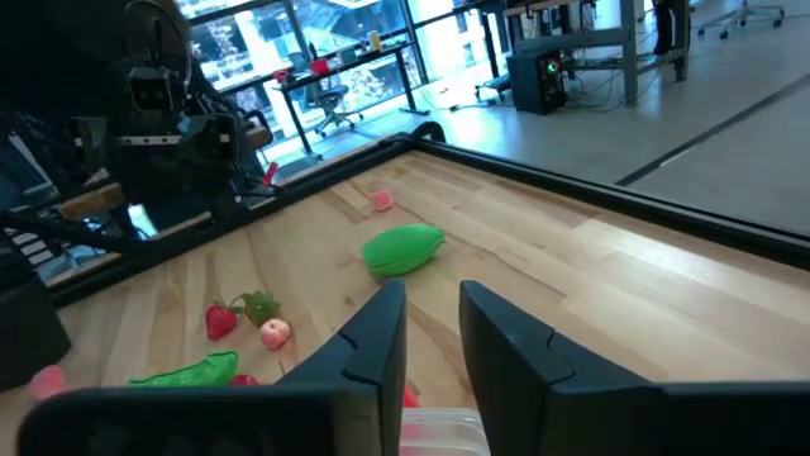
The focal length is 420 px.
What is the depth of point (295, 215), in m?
0.699
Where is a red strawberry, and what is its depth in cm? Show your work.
Position in the image: (220, 317)
Opposite edges: (219, 306), (224, 336)
Size in the image = √((224 - 219)² + (336 - 306)²) = 30 px
Actual size ≈ 3.3 cm
Distance = focal length · actual size / size in the image = 420 · 3.3 / 30 = 46.2 cm
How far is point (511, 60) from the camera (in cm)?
357.5
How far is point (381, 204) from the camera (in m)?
0.621
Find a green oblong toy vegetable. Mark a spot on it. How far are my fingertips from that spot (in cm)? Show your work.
Where the fingertips would meet: at (443, 299), depth ≈ 10.9 cm
Green oblong toy vegetable: at (403, 246), depth ≈ 44.3 cm
Forward = object depth - fingertip depth = 44.3 - 10.9 = 33.4 cm
Right of the fingertips ≈ -1.0 cm
Down from the fingertips ≈ 0.1 cm
Straight-line distance = √(forward² + right² + down²) = √(33.4² + (-1.0)² + 0.1²) = 33.4 cm
